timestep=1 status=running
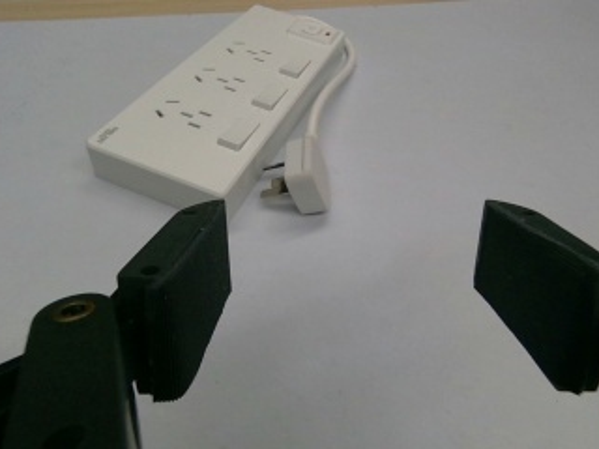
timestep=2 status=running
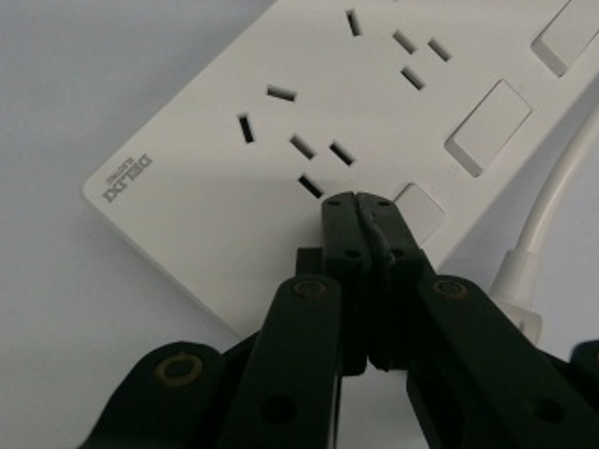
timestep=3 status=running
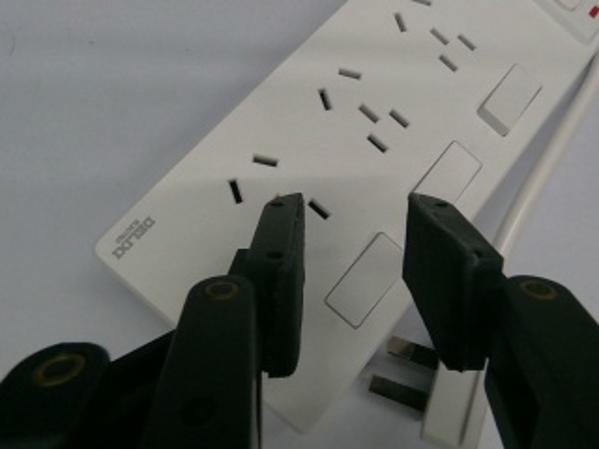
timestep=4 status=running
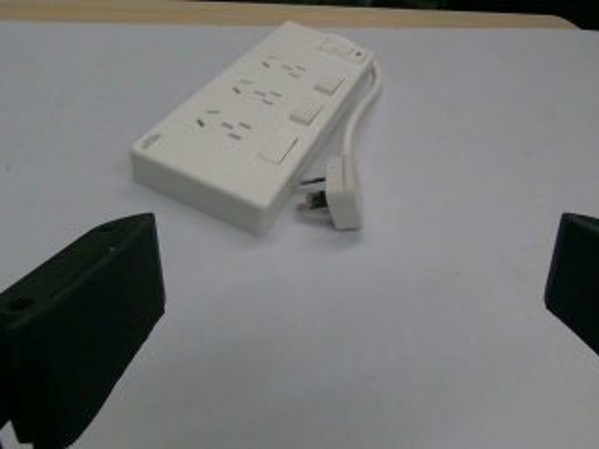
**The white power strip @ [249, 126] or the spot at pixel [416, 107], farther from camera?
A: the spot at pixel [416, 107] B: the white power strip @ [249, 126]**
A: the spot at pixel [416, 107]

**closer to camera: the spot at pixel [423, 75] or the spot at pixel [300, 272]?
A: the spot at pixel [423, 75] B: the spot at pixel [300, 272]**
B: the spot at pixel [300, 272]

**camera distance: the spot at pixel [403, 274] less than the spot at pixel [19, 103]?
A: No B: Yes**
B: Yes

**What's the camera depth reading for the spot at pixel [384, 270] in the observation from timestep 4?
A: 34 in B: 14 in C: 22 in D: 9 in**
D: 9 in

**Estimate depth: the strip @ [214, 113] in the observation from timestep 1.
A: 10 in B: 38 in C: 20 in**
A: 10 in

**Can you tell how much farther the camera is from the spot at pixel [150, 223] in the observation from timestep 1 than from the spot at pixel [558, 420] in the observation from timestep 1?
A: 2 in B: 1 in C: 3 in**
A: 2 in

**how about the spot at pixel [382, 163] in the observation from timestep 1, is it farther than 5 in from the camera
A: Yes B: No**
A: Yes

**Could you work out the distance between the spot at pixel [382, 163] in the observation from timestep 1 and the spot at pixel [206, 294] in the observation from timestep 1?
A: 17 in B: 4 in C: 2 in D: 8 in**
D: 8 in

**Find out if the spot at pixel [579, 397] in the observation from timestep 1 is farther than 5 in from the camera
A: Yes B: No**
A: Yes

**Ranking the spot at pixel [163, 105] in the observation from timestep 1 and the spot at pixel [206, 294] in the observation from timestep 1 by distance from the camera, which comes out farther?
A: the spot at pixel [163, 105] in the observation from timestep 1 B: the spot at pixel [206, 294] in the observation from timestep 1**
A: the spot at pixel [163, 105] in the observation from timestep 1

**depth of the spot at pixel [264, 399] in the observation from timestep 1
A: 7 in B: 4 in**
A: 7 in

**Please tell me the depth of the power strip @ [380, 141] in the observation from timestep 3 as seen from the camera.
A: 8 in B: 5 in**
B: 5 in

